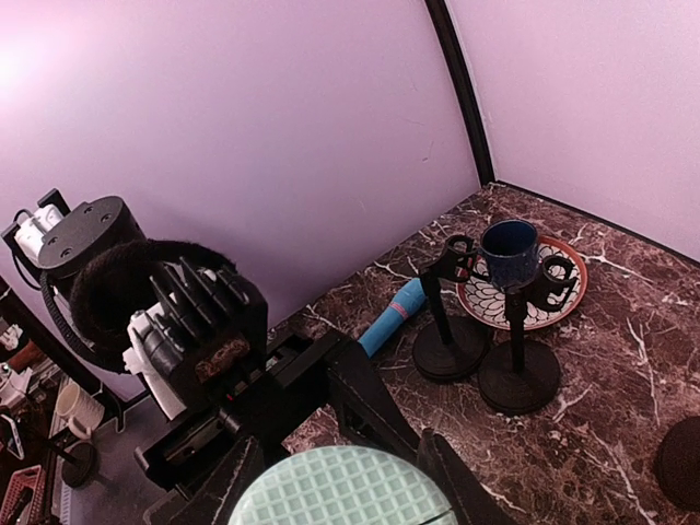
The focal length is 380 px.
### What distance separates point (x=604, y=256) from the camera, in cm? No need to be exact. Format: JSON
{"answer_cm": 52}

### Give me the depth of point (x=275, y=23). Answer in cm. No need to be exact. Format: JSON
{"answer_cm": 55}

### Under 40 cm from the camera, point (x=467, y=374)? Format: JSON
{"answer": false}

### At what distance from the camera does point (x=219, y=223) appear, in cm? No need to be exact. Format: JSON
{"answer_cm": 65}

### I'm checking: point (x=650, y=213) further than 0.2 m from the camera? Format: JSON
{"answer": true}

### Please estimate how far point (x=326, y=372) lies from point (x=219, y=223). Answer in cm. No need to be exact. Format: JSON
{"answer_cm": 54}

